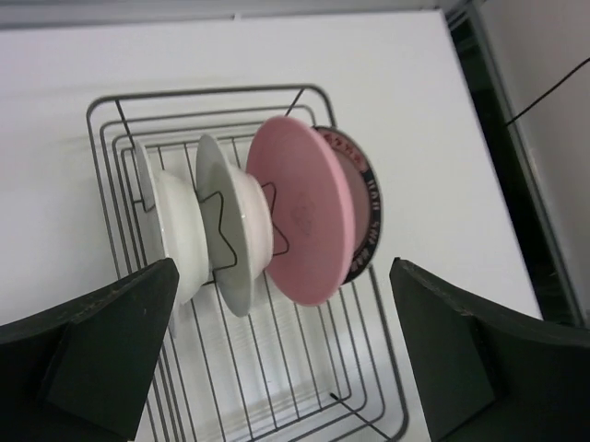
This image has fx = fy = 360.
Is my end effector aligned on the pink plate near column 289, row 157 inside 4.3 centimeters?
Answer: Nope
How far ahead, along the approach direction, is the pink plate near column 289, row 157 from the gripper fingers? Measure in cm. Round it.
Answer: About 19 centimeters
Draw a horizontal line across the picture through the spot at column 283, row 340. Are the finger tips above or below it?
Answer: Above
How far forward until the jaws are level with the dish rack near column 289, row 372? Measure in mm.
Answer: About 66 millimeters
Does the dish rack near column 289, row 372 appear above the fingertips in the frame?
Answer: Nope
